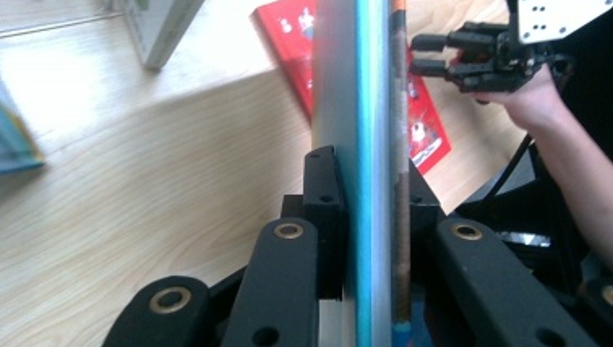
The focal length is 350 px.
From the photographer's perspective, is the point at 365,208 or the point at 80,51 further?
the point at 80,51

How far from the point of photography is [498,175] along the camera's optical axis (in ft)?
1.774

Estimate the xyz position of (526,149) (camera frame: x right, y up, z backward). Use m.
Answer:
(0.343, 0.037, -0.534)

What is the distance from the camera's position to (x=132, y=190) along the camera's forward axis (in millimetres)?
277

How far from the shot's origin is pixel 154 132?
288 mm

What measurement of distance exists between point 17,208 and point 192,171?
11.7cm

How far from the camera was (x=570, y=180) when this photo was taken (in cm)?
43.5

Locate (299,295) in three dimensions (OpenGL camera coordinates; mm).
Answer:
(-1, -20, -57)

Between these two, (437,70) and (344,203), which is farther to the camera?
(437,70)

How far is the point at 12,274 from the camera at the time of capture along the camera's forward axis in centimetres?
23.9

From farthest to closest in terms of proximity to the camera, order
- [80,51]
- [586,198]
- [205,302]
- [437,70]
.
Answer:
[586,198] > [437,70] > [80,51] > [205,302]

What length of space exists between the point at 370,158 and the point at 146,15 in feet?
0.721

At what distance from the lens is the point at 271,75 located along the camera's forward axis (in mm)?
343

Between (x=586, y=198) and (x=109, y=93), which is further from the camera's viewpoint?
(x=586, y=198)

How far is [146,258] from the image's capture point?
0.281 metres

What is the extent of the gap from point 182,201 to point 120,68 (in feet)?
0.375

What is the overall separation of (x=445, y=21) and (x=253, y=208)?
14.94 inches

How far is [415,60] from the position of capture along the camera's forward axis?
404 millimetres

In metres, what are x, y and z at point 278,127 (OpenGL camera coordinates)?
(-0.027, 0.045, -0.344)

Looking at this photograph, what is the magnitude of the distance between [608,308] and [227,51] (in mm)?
321

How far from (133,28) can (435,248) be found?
278 millimetres

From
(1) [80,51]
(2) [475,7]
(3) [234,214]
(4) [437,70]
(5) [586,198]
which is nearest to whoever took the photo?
(1) [80,51]

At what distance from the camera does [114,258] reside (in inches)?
10.61
